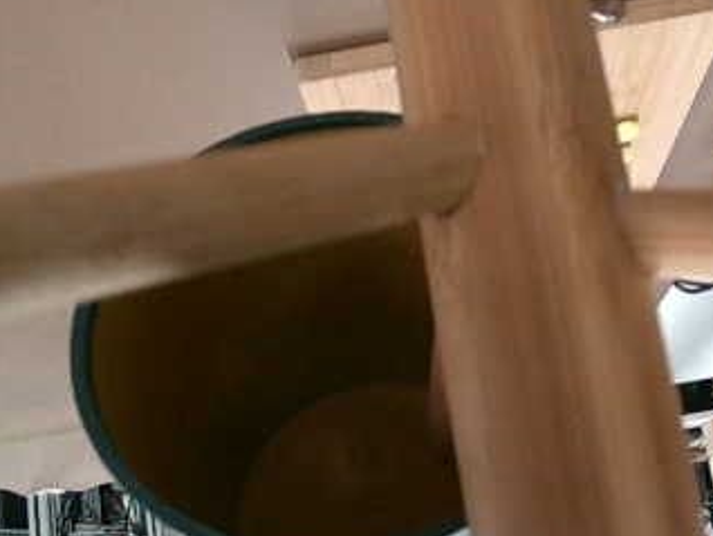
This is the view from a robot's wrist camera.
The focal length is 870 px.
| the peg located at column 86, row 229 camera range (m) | 0.068 |
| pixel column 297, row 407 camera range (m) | 0.211 |
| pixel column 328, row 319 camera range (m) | 0.196 |
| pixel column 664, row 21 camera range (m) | 0.476 |
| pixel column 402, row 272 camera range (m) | 0.184 |
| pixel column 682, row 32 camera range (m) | 0.488 |
